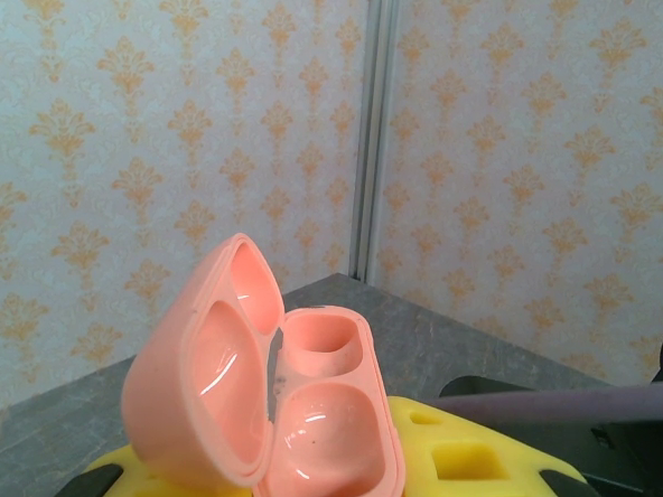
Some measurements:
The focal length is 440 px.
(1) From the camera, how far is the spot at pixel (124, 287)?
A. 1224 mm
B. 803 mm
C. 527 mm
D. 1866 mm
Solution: C
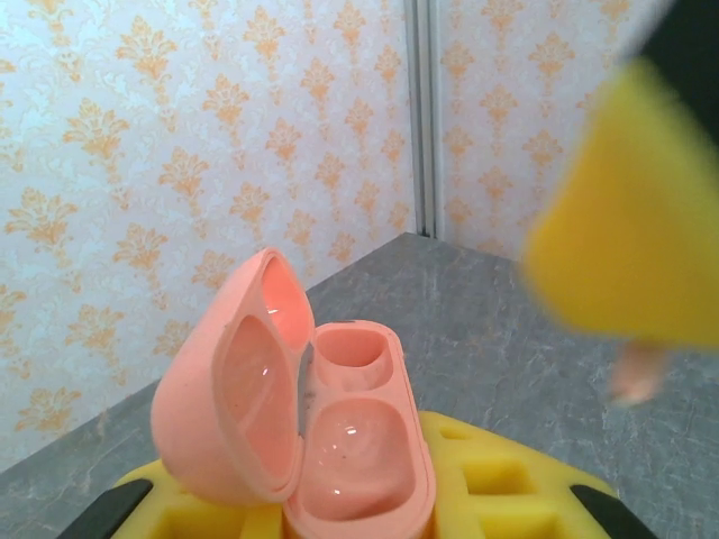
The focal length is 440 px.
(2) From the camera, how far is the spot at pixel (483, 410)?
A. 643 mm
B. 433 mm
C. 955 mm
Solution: B
